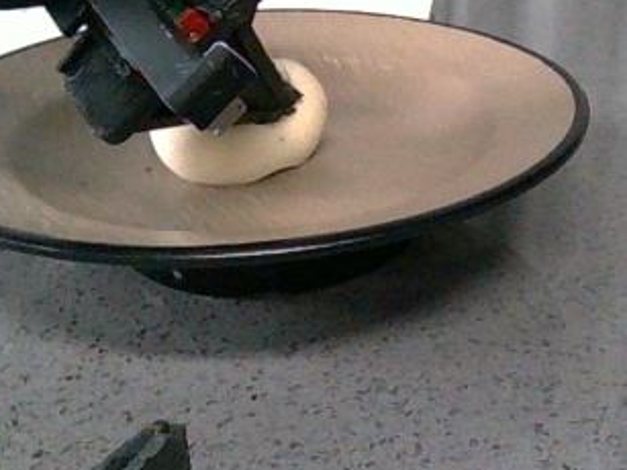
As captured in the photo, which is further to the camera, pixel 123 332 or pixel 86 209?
pixel 86 209

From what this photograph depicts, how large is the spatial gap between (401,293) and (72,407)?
0.336 feet

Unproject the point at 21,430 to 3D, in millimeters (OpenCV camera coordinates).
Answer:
(-73, 50, 218)

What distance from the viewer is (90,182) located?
303mm

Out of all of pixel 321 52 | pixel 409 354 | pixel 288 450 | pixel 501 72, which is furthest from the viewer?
pixel 321 52

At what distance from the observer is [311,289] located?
267mm

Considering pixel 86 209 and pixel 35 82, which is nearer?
pixel 86 209

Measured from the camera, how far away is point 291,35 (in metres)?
0.372

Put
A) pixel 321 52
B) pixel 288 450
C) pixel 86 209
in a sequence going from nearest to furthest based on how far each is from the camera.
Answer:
pixel 288 450, pixel 86 209, pixel 321 52

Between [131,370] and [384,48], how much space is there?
19.0 centimetres

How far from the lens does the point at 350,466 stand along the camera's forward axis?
19.4 centimetres

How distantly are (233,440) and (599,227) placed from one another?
0.529ft

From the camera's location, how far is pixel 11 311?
26.9 cm

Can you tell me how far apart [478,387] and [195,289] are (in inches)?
3.99

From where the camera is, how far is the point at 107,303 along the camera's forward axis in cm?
26.8

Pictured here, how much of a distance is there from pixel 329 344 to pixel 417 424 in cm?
4.4

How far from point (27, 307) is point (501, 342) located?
14.9cm

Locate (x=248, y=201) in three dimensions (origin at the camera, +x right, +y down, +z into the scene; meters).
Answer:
(-0.022, -0.011, 0.287)

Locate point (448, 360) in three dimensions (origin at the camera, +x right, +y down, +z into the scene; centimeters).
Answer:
(3.8, 3.6, 22.8)

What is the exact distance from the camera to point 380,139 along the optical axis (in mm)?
326

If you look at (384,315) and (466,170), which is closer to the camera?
(384,315)

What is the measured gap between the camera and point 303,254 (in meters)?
0.202

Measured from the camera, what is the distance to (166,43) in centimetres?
22.8
